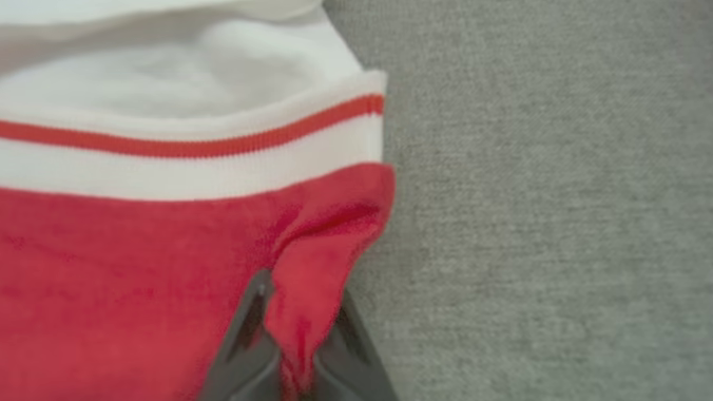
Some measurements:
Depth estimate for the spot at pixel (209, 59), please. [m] 0.108 m.
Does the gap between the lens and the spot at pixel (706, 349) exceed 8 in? No.
